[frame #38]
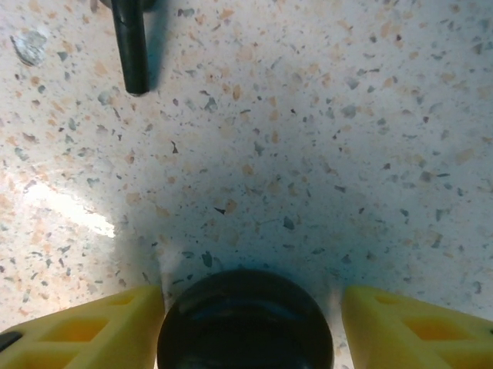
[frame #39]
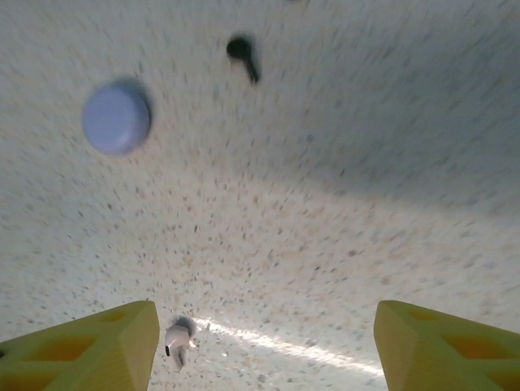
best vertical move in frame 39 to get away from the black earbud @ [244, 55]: down
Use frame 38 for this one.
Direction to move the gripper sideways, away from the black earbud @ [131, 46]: right.
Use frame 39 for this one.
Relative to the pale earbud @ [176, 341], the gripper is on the right.
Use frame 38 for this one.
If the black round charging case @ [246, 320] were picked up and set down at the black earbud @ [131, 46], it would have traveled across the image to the left.
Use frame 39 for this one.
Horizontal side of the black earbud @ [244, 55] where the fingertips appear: right
